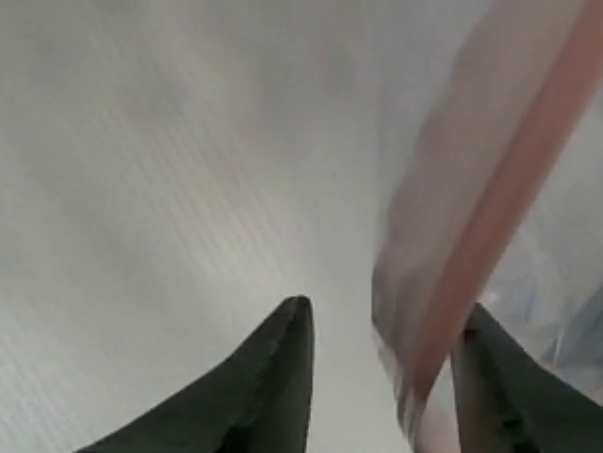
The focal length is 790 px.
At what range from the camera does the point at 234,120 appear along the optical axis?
32.0 centimetres

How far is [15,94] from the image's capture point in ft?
0.88

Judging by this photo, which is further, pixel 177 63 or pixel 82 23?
pixel 177 63

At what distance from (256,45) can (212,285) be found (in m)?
0.10

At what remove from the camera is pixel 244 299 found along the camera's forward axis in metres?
0.33

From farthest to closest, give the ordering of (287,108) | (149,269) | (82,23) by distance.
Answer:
(287,108), (149,269), (82,23)

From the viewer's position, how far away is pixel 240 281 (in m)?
0.33

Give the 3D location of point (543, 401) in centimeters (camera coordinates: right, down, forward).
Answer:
(2.9, 2.1, 9.4)

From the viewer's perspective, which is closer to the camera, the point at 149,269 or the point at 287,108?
the point at 149,269

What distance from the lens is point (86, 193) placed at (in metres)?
0.28

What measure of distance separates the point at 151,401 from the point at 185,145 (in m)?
0.10

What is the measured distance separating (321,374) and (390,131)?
27.6cm

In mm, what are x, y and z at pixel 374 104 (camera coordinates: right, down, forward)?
(34, -56, 365)

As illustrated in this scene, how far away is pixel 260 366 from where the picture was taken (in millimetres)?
111

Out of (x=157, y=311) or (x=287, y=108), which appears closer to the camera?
(x=157, y=311)

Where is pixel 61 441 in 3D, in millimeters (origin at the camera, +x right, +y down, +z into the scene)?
(-82, 74, 284)

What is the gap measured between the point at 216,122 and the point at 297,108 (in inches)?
1.59

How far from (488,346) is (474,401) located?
0.02 metres

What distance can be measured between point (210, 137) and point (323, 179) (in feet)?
0.20

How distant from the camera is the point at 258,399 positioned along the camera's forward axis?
0.10m

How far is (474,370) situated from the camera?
10.5cm

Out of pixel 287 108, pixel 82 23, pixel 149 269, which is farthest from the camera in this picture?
pixel 287 108

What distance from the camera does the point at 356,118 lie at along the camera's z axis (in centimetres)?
35.9
